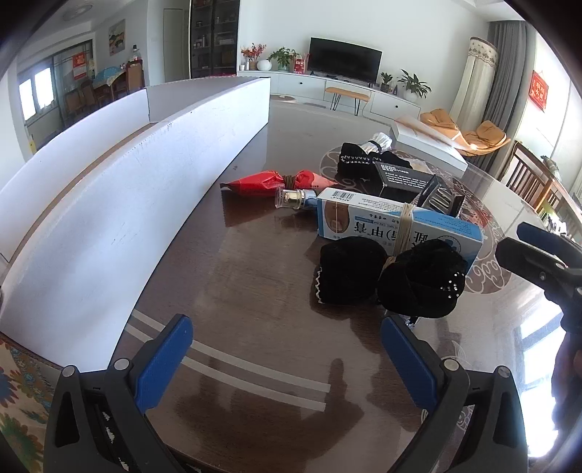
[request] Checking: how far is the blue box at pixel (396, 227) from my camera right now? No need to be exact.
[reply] 6 in
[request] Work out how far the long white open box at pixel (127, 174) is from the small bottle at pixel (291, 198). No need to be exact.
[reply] 6 in
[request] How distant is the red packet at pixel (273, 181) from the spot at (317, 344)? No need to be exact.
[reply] 7 in
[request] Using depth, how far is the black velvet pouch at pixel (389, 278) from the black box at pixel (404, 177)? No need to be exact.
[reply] 6 in
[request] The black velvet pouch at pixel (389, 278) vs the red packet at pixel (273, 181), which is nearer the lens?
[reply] The black velvet pouch
